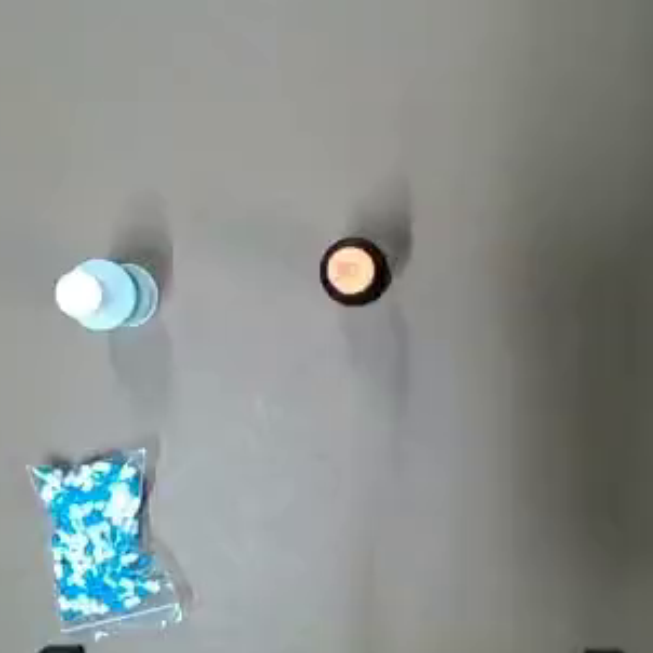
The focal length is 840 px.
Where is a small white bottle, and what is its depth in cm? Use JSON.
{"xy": [104, 292], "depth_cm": 53.1}
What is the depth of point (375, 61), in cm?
59.5
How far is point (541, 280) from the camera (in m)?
0.607
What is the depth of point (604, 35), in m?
0.590
